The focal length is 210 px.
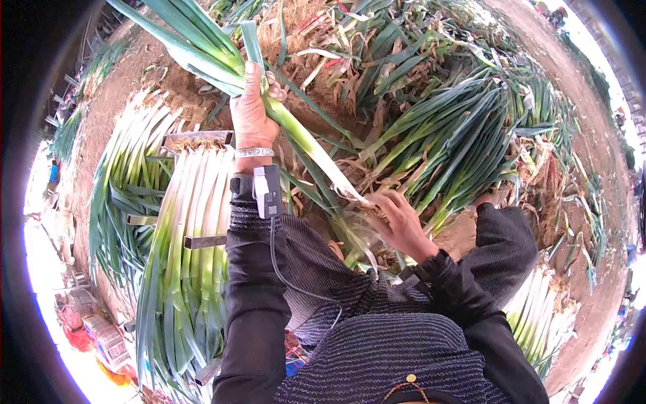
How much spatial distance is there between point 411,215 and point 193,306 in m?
0.602

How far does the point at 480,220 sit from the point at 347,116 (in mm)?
657

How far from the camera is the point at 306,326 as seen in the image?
1.185ft

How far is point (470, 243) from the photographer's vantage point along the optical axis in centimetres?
76.7

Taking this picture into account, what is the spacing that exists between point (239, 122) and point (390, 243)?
33.1cm

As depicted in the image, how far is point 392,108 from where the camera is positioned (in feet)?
2.453

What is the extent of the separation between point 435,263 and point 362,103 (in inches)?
28.02

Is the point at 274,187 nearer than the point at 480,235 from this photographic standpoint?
Yes

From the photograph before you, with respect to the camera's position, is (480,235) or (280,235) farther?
(480,235)

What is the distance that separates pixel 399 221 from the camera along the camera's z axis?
0.362 meters

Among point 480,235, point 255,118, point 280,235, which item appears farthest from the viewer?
point 480,235

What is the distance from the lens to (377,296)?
41.1 cm

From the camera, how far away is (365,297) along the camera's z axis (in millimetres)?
400

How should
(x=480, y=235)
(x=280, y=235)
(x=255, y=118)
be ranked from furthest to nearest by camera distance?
1. (x=480, y=235)
2. (x=280, y=235)
3. (x=255, y=118)

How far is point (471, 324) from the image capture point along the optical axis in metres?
0.283

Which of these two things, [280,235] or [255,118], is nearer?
[255,118]

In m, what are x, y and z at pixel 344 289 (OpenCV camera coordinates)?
(0.005, 0.162, 0.393)

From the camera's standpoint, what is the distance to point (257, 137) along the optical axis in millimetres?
266

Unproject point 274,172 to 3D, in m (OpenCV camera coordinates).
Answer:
(-0.086, -0.045, 0.252)

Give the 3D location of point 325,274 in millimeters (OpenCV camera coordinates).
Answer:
(-32, 124, 379)

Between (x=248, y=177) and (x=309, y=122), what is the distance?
24.92 inches

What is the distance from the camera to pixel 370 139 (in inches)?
31.11

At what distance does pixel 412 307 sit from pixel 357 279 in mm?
133
